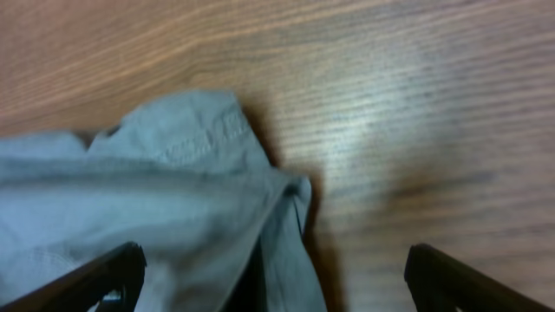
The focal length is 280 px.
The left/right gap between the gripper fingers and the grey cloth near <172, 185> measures 6.0 cm left.
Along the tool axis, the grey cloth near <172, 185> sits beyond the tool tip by 6.9 cm.
